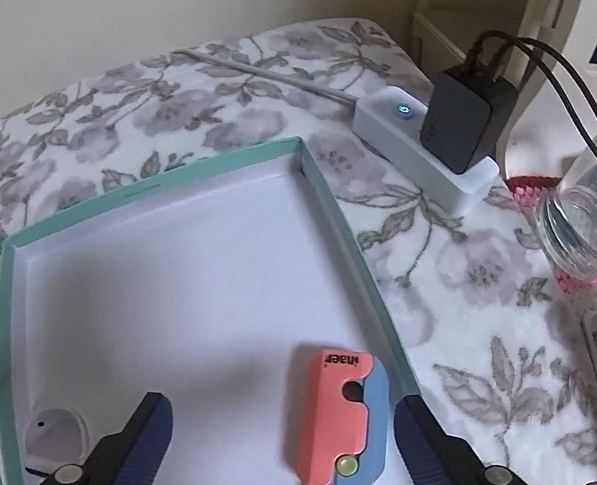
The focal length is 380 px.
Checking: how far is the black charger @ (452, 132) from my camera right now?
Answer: I'd estimate 22.6 centimeters.
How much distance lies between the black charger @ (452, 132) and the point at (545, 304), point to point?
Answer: roughly 13.2 centimeters
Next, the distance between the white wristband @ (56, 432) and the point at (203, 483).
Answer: 10.1 centimeters or so.
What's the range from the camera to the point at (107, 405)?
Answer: 18.9 centimeters or so.
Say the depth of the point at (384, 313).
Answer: The camera is 19.1 centimeters from the point at (384, 313).
